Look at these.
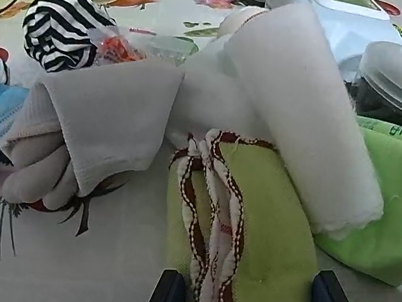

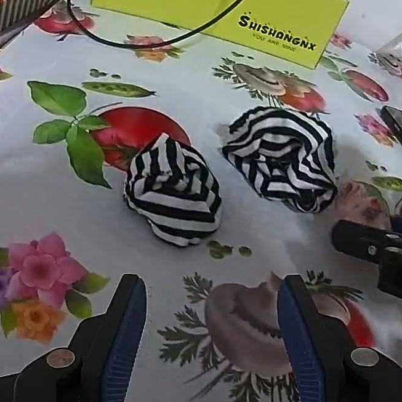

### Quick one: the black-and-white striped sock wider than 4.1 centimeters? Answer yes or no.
yes

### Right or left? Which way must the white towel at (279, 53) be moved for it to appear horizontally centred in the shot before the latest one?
left

